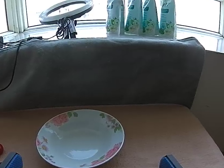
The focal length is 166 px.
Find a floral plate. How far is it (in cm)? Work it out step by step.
Position in the image: (80, 138)
Opposite edges: (36, 139), (124, 139)
Size in pixels = 124 - 36 = 88 px
Actual size ≈ 17.9 cm
Distance = focal length * actual size / size in pixels = 166 * 17.9 / 88 = 33.8 cm
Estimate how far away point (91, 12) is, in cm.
102.5
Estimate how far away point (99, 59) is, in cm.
38.2
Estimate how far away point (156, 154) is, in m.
0.310
